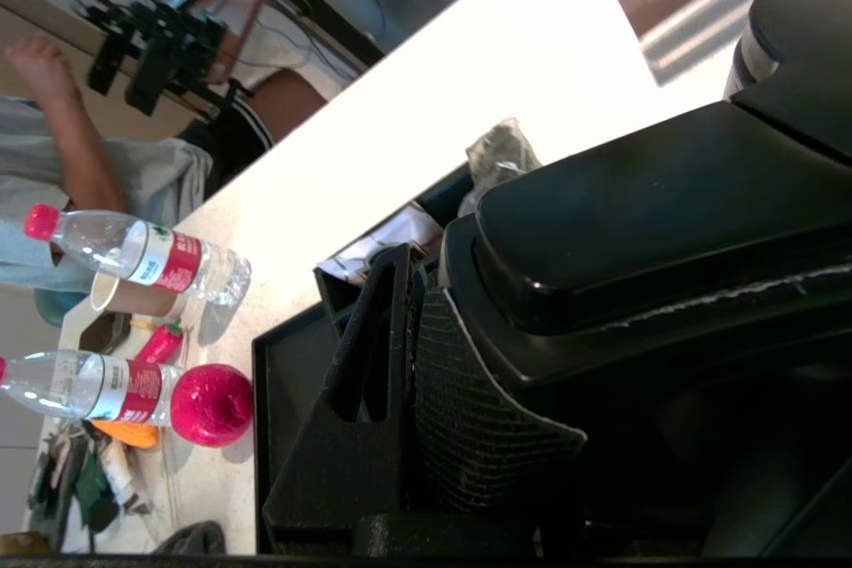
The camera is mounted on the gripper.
true width of the red apple: 0.07 metres
the red apple distance from viewpoint: 0.47 metres
